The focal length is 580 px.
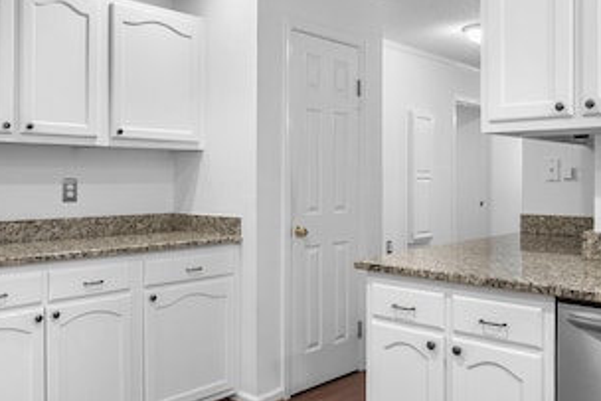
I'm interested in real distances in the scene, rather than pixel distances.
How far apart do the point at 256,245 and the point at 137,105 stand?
0.96 metres

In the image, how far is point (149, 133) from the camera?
309 cm

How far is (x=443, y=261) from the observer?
2.12 metres

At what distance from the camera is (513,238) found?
3046 mm

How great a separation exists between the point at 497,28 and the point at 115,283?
6.42 feet

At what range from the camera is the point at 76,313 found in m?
2.55

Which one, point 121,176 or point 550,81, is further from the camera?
point 121,176

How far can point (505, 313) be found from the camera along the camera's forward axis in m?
1.79

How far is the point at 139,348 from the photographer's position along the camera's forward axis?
2.78 m

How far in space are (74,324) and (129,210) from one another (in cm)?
95

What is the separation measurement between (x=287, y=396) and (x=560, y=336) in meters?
1.91

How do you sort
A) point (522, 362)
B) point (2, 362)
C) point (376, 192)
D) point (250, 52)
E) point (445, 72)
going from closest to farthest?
point (522, 362) → point (2, 362) → point (250, 52) → point (376, 192) → point (445, 72)

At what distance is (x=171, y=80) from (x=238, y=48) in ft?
1.33

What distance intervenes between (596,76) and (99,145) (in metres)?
2.22

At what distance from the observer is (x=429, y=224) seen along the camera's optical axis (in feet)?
17.9

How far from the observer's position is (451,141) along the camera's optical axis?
571 centimetres

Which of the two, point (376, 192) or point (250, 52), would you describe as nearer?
point (250, 52)

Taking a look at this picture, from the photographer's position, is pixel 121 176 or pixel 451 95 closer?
pixel 121 176

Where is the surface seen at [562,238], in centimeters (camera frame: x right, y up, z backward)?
(137, -19, -303)

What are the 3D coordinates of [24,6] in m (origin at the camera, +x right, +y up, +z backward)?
(-1.24, 0.88, -2.62)

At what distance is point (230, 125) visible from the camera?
3214 millimetres

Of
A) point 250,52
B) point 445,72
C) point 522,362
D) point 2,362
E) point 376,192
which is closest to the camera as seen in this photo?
point 522,362

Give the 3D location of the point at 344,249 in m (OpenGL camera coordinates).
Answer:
(0.28, -0.30, -3.60)
